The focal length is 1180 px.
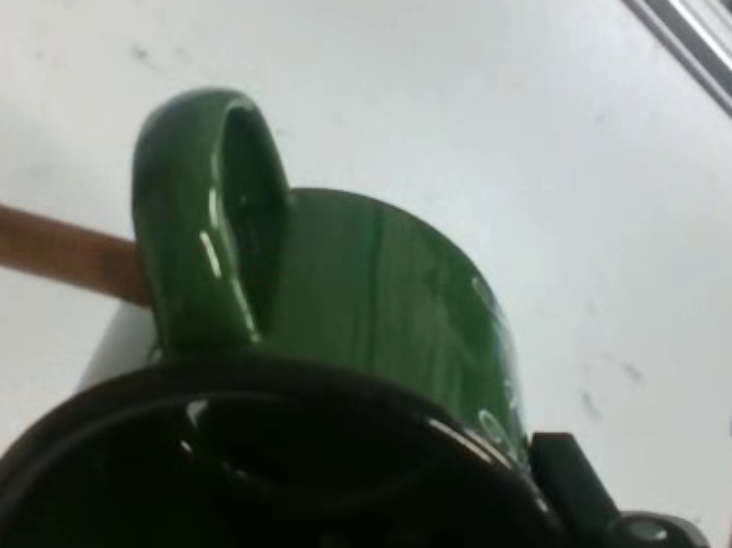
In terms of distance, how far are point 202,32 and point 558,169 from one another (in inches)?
7.39

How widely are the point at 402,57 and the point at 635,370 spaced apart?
16.9 cm

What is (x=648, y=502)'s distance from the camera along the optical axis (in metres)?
0.484

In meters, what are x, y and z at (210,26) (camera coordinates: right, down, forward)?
(-0.059, -0.093, 0.445)

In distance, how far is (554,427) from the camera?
468 mm

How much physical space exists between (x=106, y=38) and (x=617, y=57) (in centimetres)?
30.8

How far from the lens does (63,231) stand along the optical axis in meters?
0.174

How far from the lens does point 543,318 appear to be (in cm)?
49.3

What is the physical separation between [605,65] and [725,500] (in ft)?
0.746

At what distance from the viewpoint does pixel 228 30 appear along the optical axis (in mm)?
450

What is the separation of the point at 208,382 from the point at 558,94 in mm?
469

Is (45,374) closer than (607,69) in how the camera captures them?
Yes

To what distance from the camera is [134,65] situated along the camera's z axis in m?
0.413

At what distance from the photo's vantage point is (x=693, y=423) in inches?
20.73

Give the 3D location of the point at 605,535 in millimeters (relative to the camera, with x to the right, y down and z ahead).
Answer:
(29, 31, 143)

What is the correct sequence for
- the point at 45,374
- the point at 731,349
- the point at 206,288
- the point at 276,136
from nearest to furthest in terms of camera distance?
1. the point at 206,288
2. the point at 45,374
3. the point at 276,136
4. the point at 731,349

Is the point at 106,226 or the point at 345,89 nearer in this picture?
the point at 106,226

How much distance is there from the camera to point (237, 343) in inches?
5.21

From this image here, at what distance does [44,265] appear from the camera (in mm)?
173

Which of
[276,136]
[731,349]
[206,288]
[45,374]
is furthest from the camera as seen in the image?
[731,349]

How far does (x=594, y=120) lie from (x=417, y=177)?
0.459 ft

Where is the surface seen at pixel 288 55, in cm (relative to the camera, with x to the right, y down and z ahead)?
(-3.0, -8.6, 46.6)
